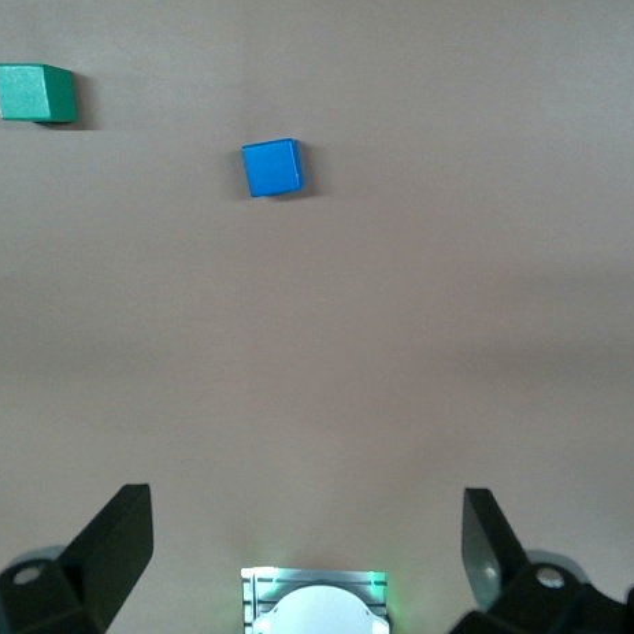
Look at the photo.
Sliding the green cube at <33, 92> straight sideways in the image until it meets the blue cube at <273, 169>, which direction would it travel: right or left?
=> right
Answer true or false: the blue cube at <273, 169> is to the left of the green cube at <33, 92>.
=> false
